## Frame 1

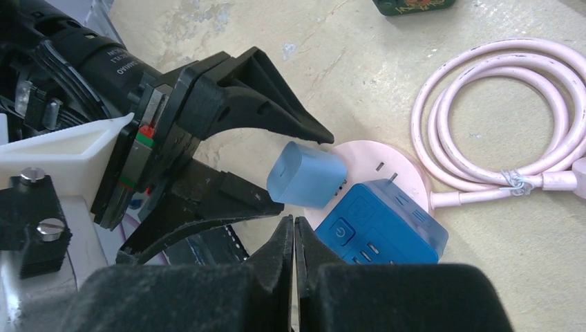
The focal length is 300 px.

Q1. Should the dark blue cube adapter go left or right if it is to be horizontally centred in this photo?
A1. Left

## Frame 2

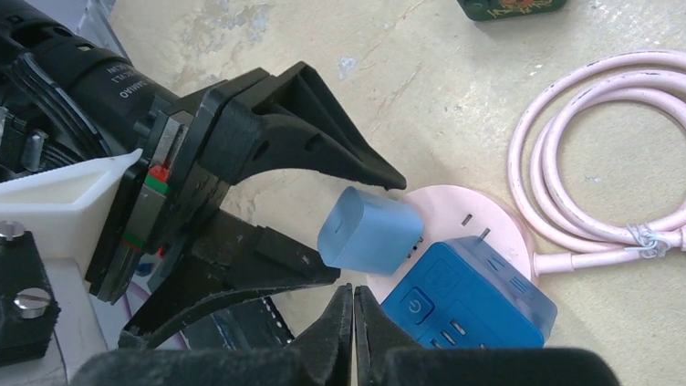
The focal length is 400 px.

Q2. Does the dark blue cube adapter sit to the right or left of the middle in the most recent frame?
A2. Right

